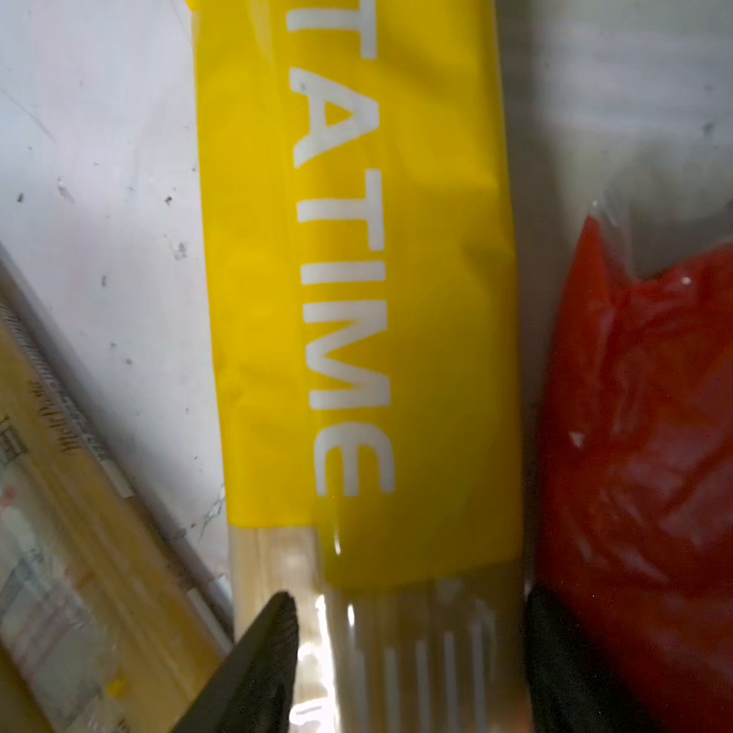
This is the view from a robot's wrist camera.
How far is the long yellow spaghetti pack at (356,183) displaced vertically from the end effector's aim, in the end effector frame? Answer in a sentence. From the hand camera's perspective, the long yellow spaghetti pack at (356,183) is offset from the gripper centerline by 0.079m up.
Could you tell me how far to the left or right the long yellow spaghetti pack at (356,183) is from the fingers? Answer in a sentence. The off-center distance of the long yellow spaghetti pack at (356,183) from the gripper centerline is 0.007m to the left.
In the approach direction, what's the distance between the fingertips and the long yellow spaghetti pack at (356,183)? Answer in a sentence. The approach depth from the fingertips to the long yellow spaghetti pack at (356,183) is about 0.021m.
